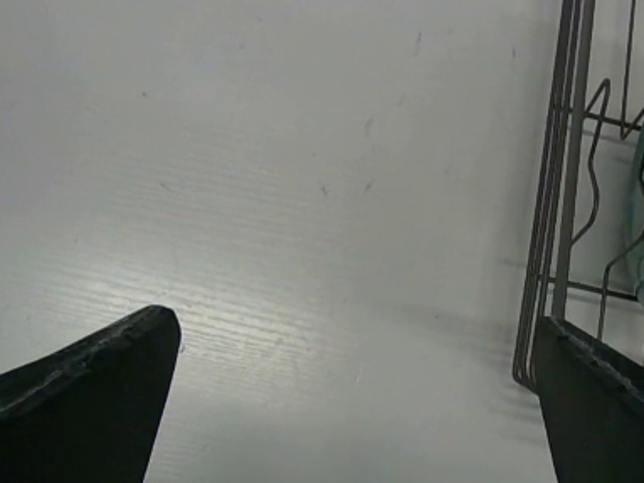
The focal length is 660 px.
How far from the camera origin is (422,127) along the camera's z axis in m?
0.404

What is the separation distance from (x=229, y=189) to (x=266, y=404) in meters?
0.123

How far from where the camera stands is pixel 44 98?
389 mm

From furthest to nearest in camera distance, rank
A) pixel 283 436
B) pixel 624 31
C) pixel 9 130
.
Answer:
pixel 624 31 → pixel 9 130 → pixel 283 436

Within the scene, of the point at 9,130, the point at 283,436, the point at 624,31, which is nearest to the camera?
the point at 283,436

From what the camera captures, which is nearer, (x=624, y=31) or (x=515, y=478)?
(x=515, y=478)

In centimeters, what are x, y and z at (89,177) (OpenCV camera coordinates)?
(-12.9, -3.6, 38.1)

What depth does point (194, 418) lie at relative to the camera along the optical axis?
356 mm

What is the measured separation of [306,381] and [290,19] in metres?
0.219

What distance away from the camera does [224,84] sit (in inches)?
15.74

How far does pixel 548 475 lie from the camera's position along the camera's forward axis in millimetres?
363

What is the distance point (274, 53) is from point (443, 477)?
0.267 meters

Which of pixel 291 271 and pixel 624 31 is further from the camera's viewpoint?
pixel 624 31

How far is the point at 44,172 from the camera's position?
1.245ft

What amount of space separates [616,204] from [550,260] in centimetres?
6.0

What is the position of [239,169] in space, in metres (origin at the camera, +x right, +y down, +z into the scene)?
(-0.047, -0.042, 0.389)

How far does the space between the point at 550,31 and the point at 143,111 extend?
264mm

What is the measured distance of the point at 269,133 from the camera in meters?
0.395

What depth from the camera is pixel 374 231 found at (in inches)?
15.23

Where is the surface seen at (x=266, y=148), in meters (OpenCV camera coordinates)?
(-0.032, -0.054, 0.393)

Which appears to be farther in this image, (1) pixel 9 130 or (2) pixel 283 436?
(1) pixel 9 130

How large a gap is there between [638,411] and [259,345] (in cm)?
29.3

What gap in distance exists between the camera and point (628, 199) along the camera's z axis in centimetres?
40.3
